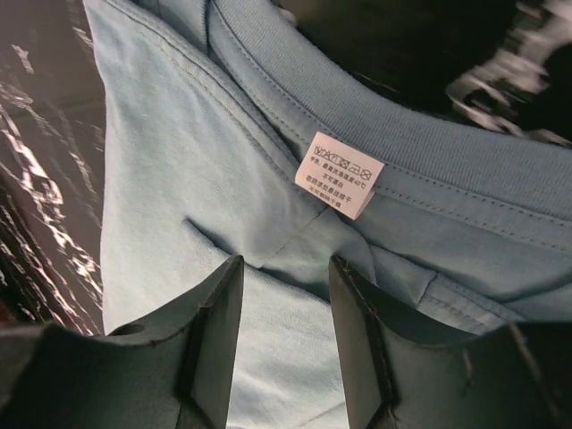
> For the teal fabric at <221, 96> to reach the white label, which vertical direction in the image does it need to move?
down
> Which way, left or right, should the white label be dragged across the image to reach the teal fabric at <221, 96>?
left
